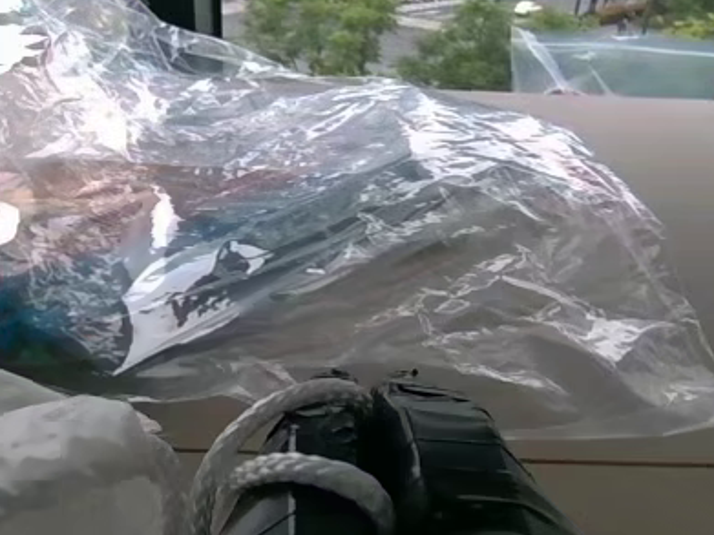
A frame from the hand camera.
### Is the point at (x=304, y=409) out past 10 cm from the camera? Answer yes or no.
no

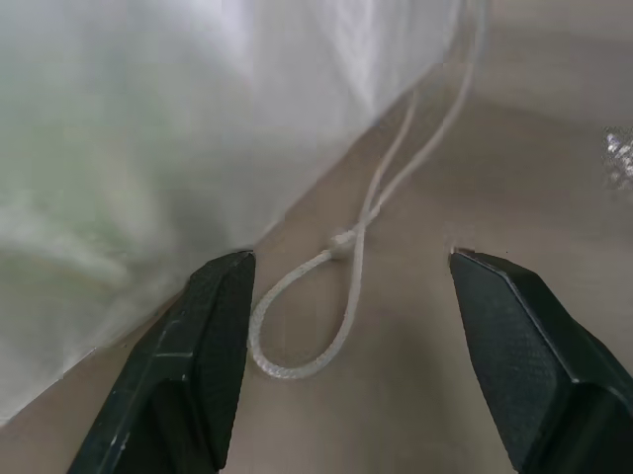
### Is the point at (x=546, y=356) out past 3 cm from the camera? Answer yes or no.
yes

